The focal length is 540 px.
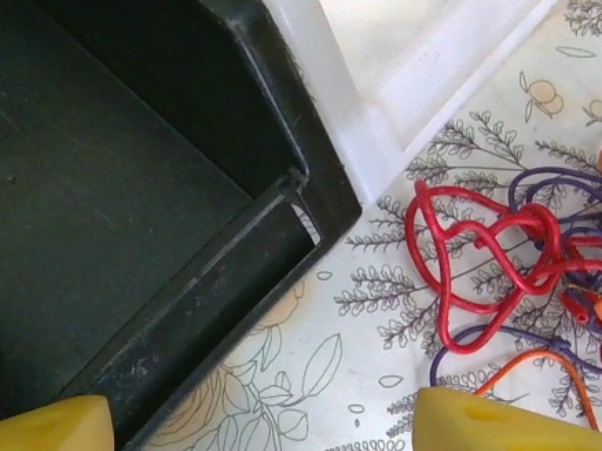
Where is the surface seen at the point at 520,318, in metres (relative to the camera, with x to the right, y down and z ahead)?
(0.068, 0.029, 0.173)

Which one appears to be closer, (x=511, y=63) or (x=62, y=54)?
(x=62, y=54)

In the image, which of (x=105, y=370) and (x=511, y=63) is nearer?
(x=105, y=370)

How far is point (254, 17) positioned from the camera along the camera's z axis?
0.335 feet

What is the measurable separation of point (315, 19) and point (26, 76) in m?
0.114

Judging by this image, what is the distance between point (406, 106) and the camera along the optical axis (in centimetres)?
14.2

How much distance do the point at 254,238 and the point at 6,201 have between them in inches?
3.51

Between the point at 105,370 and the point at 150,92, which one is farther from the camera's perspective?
the point at 150,92

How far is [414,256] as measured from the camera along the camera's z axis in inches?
6.75

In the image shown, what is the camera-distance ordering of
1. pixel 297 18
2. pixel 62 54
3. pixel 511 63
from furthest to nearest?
1. pixel 511 63
2. pixel 62 54
3. pixel 297 18

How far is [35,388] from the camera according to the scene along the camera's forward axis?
14.8cm

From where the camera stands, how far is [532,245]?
18.0 cm

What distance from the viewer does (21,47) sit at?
0.573 ft

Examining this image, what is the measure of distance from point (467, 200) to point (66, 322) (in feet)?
0.435

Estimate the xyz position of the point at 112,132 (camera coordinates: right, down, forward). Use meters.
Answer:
(-0.062, -0.030, 0.170)

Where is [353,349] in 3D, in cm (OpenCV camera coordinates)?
(1.6, 3.8, 16.4)

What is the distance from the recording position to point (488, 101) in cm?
19.2

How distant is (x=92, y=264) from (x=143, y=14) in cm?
7.7

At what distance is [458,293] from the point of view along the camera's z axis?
173 millimetres

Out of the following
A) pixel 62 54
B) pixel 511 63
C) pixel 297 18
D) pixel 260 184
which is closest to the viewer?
pixel 297 18

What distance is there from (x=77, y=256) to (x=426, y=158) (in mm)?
118

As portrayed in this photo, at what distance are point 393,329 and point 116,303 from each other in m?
0.085

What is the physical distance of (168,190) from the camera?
16.7 cm
